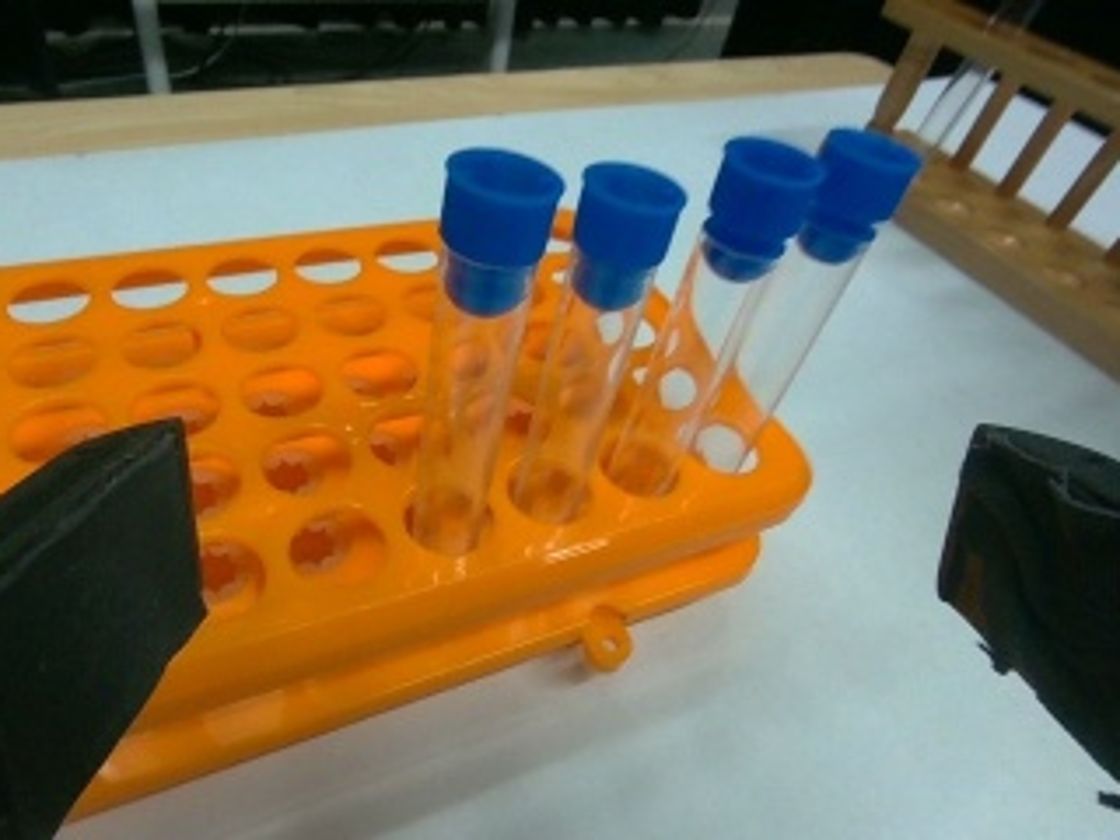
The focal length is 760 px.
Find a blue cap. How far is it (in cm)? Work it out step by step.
Position in the image: (869, 166)
Edge pixels: (820, 258), (882, 133)
Size in the image = √((882 − 820)² + (258 − 133)²) = 140 px
Actual size ≈ 2.3 cm
Depth = focal length × actual size / size in the image = 760 × 2.3 / 140 = 12.5 cm
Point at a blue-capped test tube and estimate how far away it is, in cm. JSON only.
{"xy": [505, 190], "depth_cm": 10.4}
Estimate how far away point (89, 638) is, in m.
0.07
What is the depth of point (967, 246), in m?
0.35
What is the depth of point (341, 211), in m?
0.31
